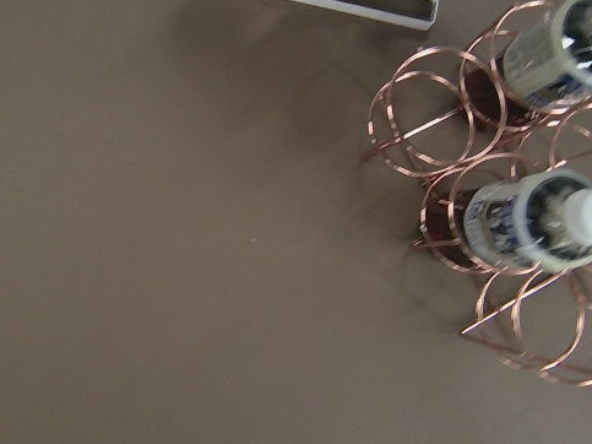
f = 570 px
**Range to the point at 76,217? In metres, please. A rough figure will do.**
0.48 meters

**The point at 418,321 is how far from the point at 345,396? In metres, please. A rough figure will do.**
0.09 meters

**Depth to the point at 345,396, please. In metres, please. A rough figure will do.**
0.50 meters

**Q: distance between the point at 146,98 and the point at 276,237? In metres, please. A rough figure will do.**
0.17 meters

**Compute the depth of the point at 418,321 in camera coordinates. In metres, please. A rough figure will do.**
0.51 meters

